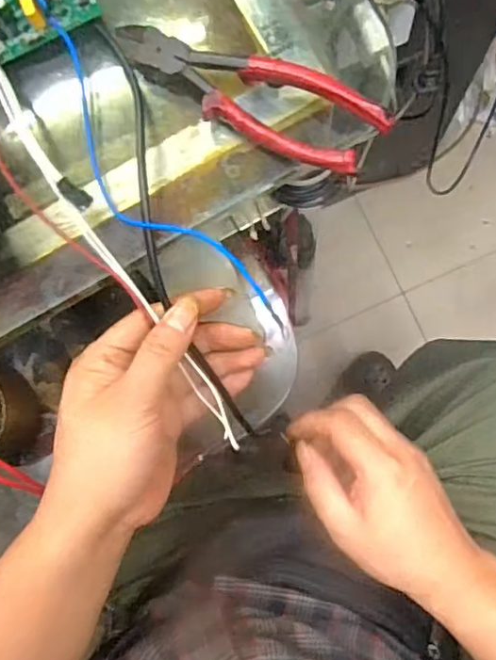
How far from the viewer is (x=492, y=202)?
3.921 ft

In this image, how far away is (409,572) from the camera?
1.173ft

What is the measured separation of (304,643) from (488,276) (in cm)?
96.3

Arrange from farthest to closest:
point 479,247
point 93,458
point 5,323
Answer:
point 479,247 → point 5,323 → point 93,458

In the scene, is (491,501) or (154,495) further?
(491,501)

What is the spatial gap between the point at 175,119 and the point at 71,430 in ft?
0.649

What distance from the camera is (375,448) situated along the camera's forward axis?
1.226ft

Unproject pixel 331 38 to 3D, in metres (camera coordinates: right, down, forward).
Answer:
(0.074, -0.250, 0.536)

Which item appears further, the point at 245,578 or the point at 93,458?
the point at 245,578

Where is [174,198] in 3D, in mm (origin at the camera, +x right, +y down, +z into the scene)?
(-40, -72, 342)

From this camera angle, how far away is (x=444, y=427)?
1.850 feet

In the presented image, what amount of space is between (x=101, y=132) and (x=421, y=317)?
2.909 ft

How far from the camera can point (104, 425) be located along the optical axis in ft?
1.032

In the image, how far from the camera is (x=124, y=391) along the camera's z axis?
0.319 m

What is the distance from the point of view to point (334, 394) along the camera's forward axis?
1.073 metres

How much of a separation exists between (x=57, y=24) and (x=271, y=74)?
12.2cm

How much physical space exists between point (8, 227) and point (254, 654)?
0.949 ft

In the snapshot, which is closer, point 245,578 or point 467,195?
point 245,578

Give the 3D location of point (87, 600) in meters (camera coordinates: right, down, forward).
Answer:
(-0.092, 0.156, 0.329)

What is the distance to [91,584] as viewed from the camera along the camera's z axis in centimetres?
32.8

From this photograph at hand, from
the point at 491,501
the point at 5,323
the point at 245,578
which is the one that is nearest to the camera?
the point at 5,323

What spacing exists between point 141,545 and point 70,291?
29.4cm

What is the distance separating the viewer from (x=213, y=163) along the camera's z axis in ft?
1.128
